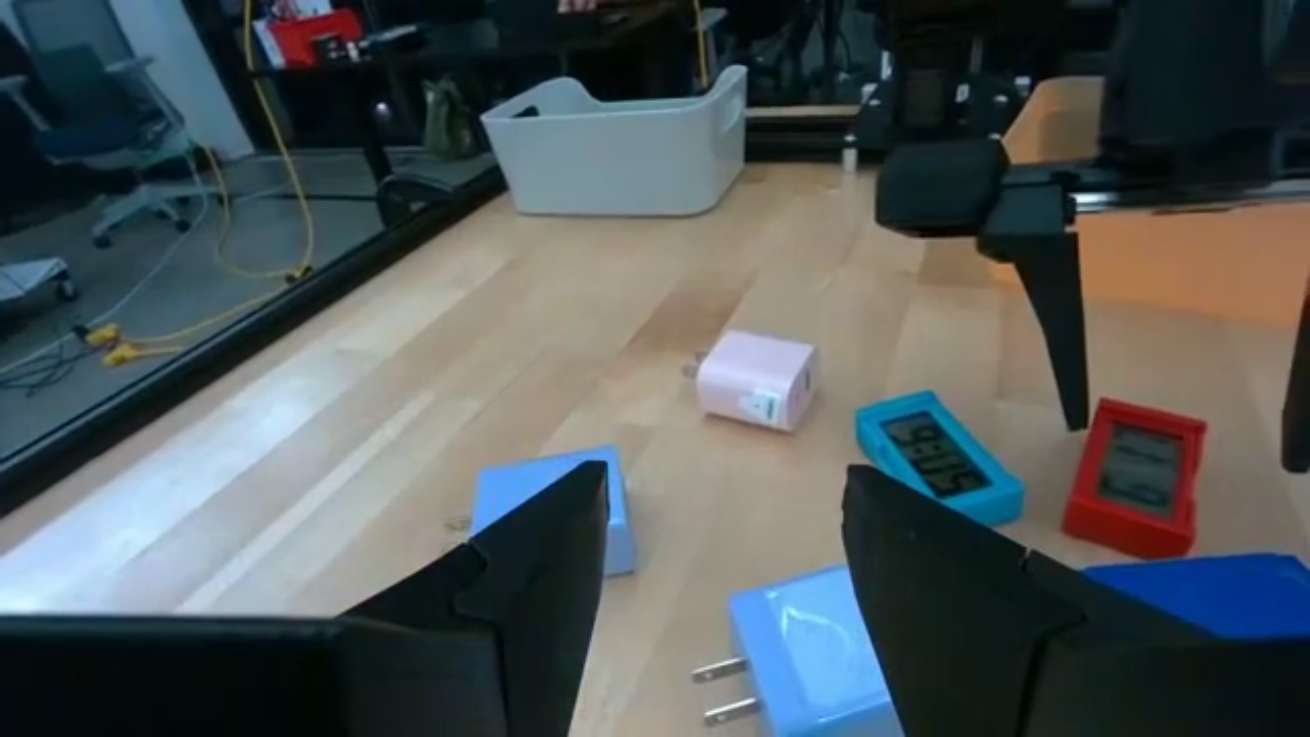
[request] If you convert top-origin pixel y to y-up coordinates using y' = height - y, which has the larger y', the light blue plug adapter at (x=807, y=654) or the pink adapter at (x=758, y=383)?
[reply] the pink adapter
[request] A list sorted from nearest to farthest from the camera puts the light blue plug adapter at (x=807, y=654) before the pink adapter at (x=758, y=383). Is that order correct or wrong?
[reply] correct
